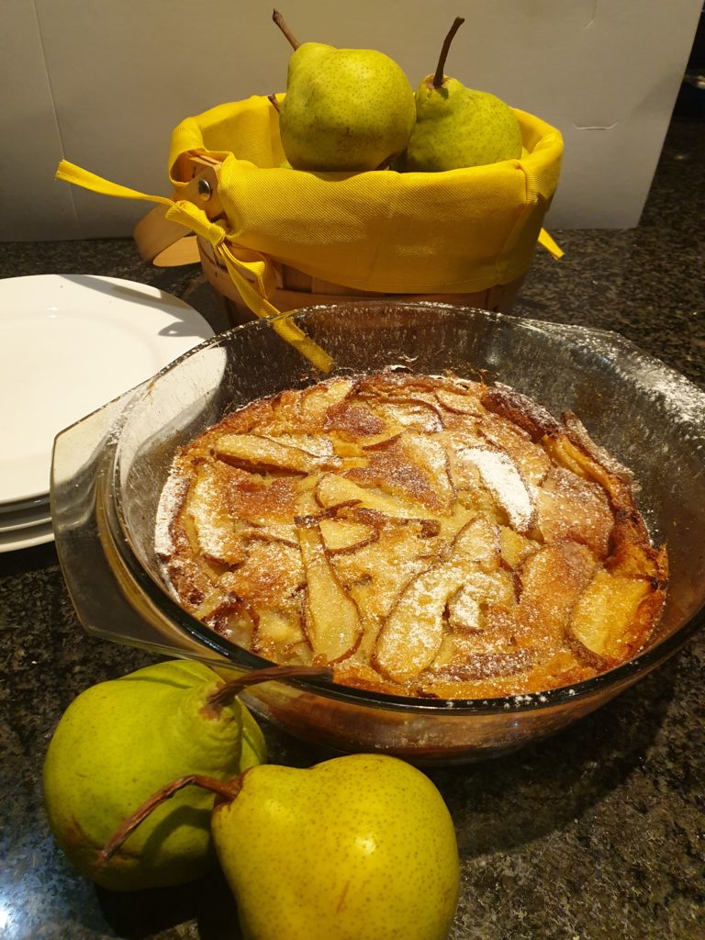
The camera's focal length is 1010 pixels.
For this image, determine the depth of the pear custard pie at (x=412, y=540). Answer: 43.4 cm
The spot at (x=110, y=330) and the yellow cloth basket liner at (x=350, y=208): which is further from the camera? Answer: the spot at (x=110, y=330)
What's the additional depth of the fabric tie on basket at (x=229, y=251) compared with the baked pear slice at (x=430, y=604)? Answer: 10.5 cm
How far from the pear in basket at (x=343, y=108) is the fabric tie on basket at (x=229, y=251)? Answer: 9.0 cm
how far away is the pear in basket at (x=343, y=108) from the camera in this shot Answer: 47.7 cm
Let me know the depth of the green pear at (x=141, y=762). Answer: 33.2 cm
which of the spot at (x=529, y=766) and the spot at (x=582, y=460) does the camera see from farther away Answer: the spot at (x=582, y=460)
